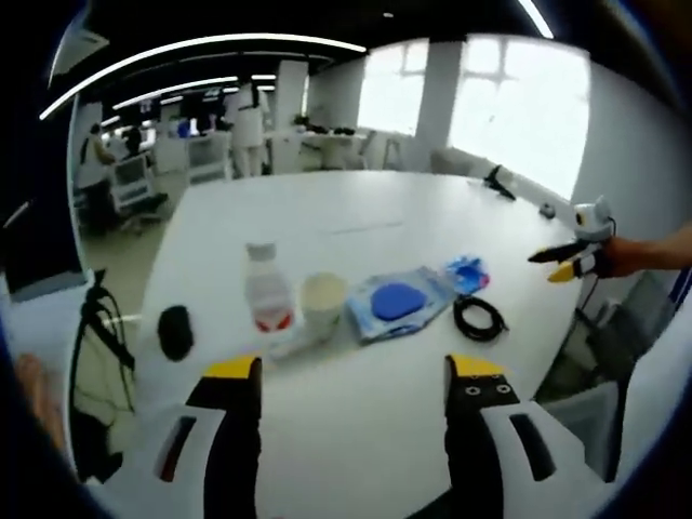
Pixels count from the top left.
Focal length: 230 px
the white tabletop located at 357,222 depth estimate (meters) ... 0.663
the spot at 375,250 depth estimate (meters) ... 0.549
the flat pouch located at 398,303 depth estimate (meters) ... 0.395
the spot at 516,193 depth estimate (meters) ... 1.488
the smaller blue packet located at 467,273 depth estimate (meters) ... 0.500
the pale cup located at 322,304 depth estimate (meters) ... 0.288
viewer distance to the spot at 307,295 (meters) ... 0.295
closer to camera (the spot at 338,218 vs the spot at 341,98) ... spot at 338,218
